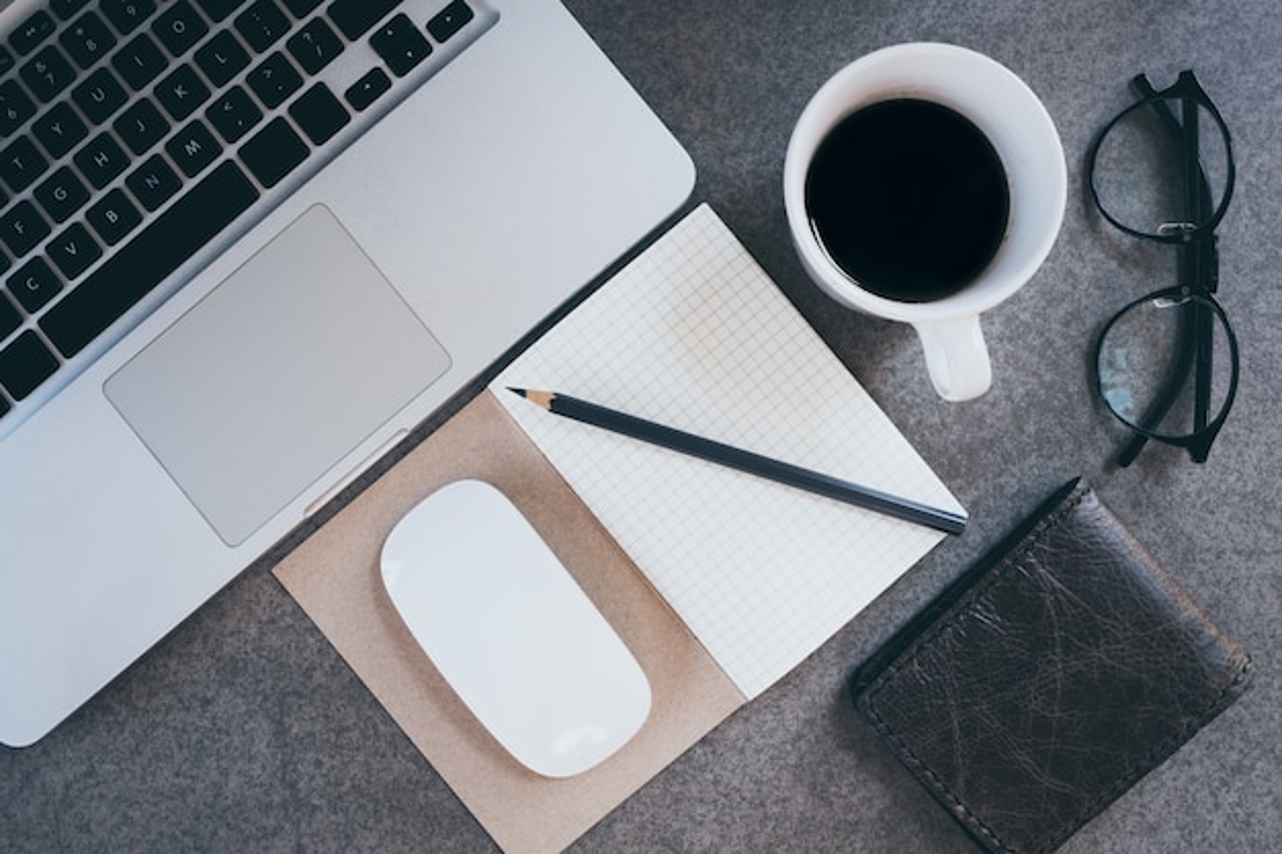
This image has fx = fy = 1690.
Along its longest axis, the squared notepad page measures 14.7 centimetres.
Judging by eye, the white computer mouse is 58.2 centimetres from the camera.
The eyeglasses have a depth from the camera of 61.6 centimetres.
